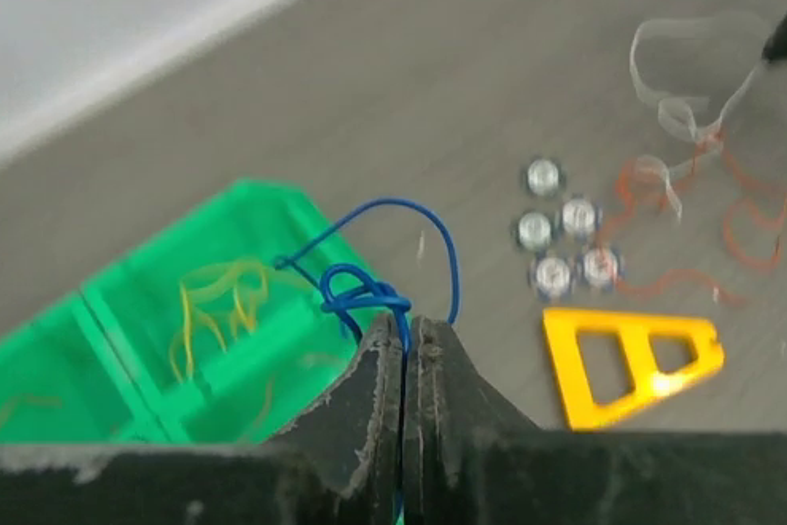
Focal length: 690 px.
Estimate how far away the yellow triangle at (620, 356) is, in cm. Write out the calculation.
Actual span ~ 12.6 cm
Opposite edges: (554, 373), (715, 334)
Span in the image = sqrt((715 - 554)**2 + (373 - 334)**2) = 166 px
Depth = focal length * actual span / span in the image = 690 * 12.6 / 166 = 52.4 cm
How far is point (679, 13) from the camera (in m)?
0.694
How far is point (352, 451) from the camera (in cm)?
7.6
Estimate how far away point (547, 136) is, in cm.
63.0
